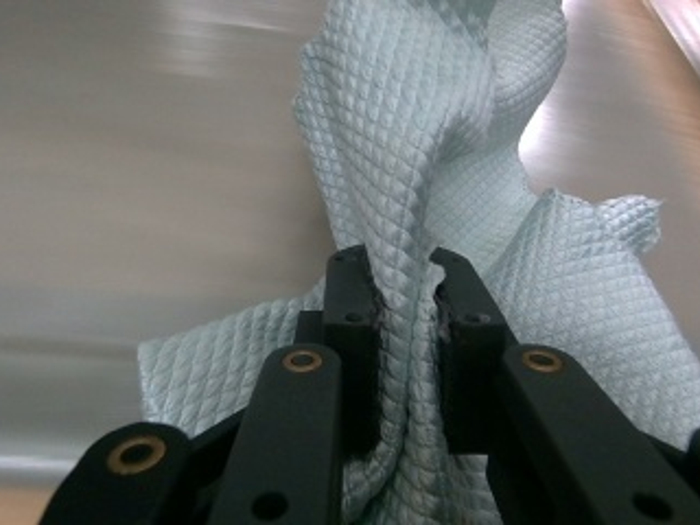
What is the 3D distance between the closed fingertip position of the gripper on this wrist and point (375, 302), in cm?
2.9

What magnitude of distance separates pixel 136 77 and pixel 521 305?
0.140 m

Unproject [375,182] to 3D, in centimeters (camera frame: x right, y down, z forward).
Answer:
(0.5, -1.5, 9.0)

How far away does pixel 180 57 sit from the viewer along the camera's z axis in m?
0.165

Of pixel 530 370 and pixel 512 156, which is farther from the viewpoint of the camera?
pixel 512 156

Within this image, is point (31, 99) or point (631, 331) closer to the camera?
point (631, 331)

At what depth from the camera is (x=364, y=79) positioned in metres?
0.090

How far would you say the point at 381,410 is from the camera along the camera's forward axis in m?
0.080

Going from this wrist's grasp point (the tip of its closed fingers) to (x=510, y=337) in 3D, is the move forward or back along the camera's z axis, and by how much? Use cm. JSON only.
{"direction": "back", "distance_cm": 3.4}

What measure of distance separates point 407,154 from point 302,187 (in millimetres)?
58

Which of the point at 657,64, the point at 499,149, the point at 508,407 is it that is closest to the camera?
the point at 508,407

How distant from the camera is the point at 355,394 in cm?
7.6

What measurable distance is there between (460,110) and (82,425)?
0.099 meters

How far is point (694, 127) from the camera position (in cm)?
18.1

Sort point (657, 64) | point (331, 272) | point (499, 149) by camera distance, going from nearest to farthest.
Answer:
point (331, 272) → point (499, 149) → point (657, 64)

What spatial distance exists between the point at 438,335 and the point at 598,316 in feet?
0.121

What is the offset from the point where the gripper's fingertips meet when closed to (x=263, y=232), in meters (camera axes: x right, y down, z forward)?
(-0.034, -0.014, 0.017)

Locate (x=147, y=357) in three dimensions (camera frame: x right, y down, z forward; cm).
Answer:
(-4.0, 1.9, 9.4)

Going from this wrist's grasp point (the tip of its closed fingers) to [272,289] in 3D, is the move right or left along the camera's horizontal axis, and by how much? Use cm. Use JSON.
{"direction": "left", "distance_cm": 2.9}

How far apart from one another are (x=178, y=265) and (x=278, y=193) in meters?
0.035

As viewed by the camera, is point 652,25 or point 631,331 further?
point 652,25

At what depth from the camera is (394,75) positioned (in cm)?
9.0

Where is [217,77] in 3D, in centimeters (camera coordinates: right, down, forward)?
(-4.5, -6.3, 16.2)

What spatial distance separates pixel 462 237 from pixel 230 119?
86 millimetres

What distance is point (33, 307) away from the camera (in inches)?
4.34

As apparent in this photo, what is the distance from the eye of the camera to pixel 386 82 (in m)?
0.090

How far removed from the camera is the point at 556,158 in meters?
0.161
